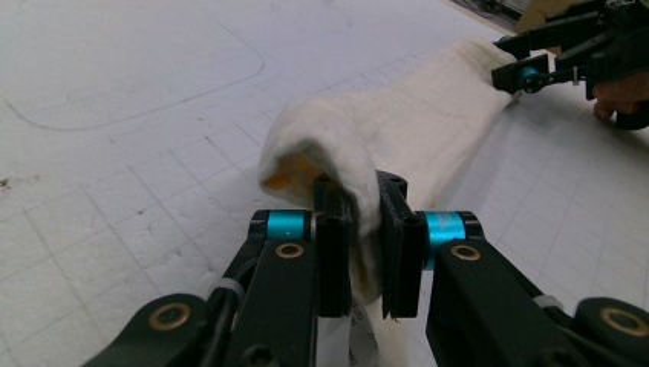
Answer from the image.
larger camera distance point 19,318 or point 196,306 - point 19,318
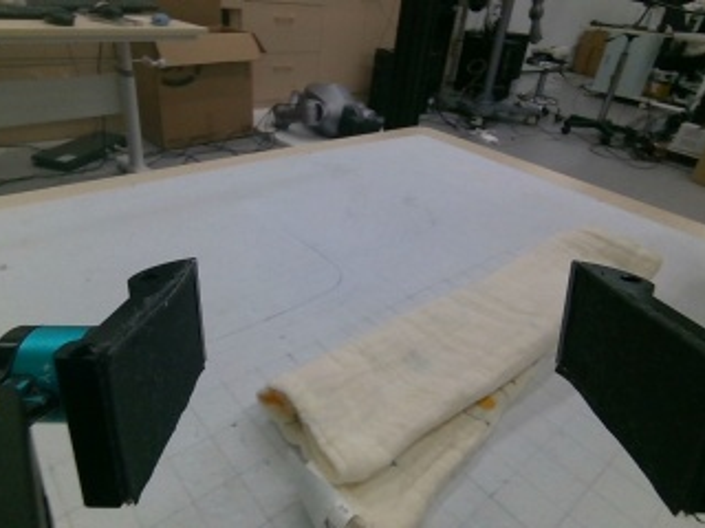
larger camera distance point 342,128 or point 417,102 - point 342,128
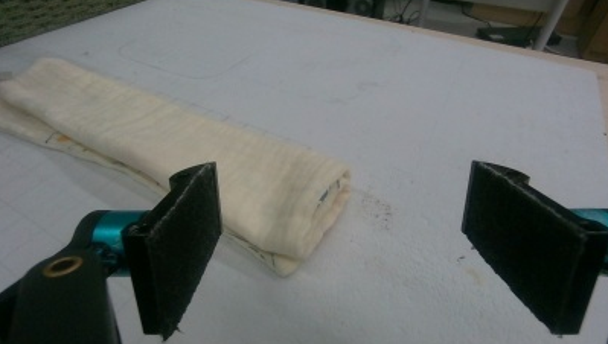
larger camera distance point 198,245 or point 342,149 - point 342,149
